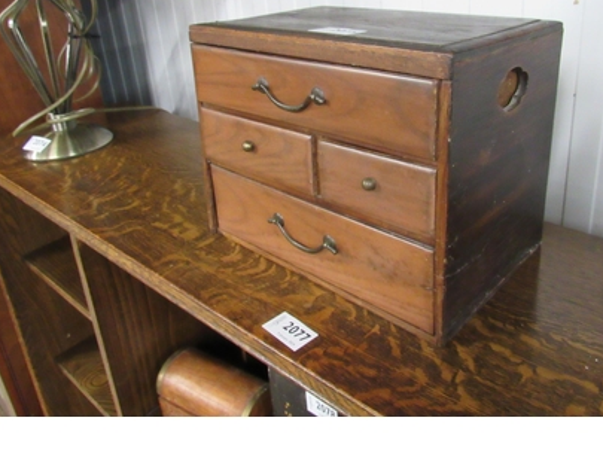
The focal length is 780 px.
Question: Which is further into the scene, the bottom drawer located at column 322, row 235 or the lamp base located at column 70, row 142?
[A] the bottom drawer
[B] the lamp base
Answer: B

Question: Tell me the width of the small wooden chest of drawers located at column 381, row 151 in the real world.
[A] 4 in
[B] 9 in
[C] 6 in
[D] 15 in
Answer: D

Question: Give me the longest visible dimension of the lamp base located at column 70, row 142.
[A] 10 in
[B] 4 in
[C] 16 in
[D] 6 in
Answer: D

